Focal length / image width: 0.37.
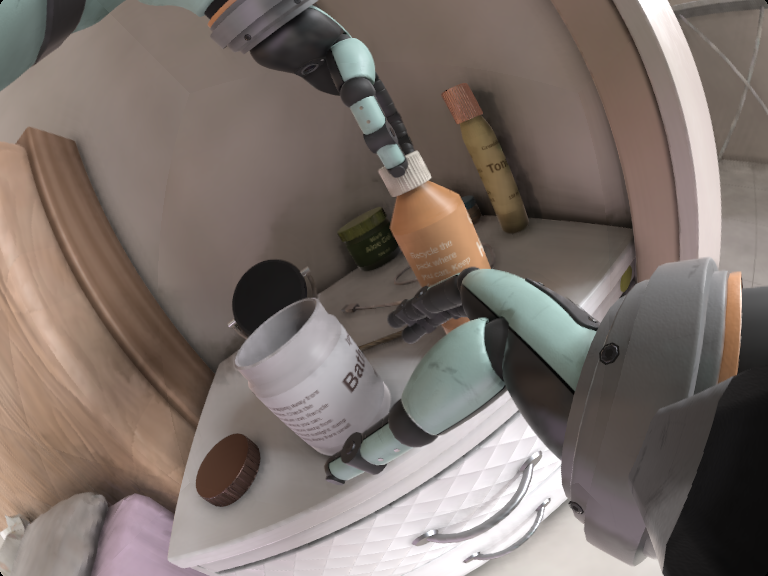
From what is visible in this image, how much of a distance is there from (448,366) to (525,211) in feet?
1.094

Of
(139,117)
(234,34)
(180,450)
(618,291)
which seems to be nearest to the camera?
(234,34)

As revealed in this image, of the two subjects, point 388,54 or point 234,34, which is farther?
point 388,54

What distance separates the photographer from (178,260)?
0.457 metres

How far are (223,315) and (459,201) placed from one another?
1.673 ft

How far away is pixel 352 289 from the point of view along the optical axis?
0.475 m

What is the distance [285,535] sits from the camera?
0.150 metres

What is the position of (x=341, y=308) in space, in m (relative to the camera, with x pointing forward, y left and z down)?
(0.428, 0.064, 0.031)

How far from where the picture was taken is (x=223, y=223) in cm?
47.3

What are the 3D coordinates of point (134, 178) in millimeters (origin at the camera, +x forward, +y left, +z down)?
(384, 489, -214)

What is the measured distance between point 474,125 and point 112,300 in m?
0.580

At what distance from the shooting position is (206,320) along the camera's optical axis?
1.645 ft

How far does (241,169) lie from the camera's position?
0.460 meters

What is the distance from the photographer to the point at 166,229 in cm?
43.5

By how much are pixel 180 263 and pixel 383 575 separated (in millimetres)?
603

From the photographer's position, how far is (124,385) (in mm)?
271

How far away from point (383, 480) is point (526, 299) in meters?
0.157

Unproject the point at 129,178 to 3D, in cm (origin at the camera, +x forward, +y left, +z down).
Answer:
(38.0, 50.1, -21.6)

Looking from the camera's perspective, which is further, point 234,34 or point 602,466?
point 234,34

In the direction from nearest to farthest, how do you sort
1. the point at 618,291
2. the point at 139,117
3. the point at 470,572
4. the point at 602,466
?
the point at 602,466 < the point at 618,291 < the point at 470,572 < the point at 139,117

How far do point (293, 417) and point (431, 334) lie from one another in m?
0.146

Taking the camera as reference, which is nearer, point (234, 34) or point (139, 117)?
point (234, 34)

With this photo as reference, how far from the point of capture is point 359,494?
15.8 cm
